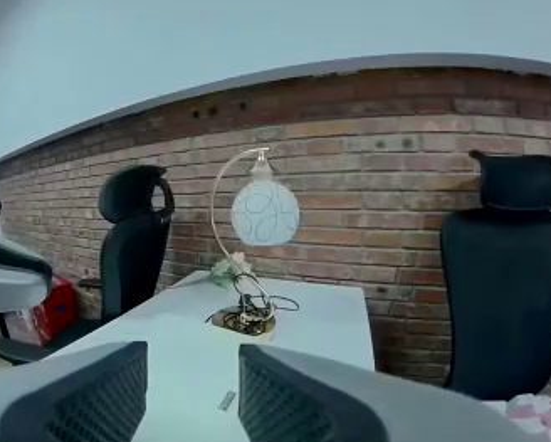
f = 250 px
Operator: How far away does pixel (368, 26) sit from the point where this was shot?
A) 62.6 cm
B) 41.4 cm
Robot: A) 62.6 cm
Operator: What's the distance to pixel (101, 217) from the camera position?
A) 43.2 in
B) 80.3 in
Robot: A) 43.2 in
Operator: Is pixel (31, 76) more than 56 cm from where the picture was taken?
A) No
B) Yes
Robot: B) Yes
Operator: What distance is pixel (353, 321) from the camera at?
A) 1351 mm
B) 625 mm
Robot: B) 625 mm
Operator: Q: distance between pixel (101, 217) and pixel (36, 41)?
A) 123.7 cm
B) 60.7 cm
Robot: A) 123.7 cm
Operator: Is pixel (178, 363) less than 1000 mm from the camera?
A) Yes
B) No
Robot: A) Yes
